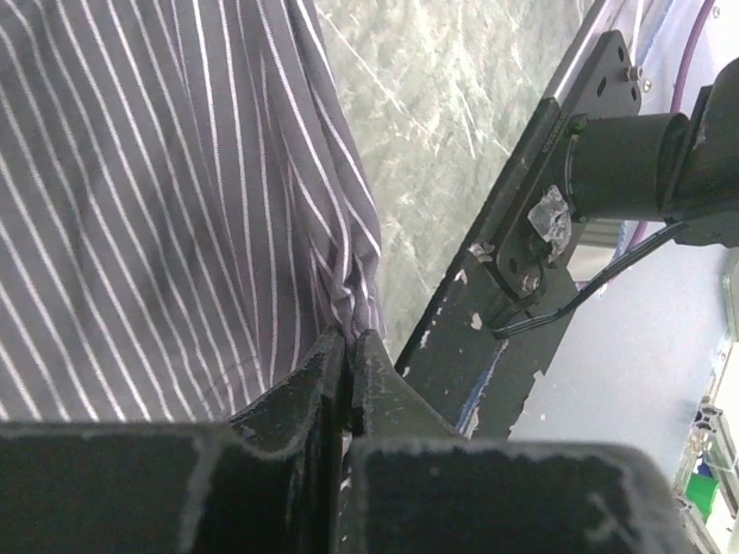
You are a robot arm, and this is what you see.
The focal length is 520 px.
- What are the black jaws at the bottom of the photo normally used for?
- Gripping and holding things
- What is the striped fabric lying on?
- A pale, scratched, mottled surface
- Estimate the true distance between the black mounting rail at x=468, y=345 and the spot at x=142, y=60. Use meters. Round it.
- ~0.21 m
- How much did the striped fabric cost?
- The photo doesn't show a price, so I can't tell what it cost.
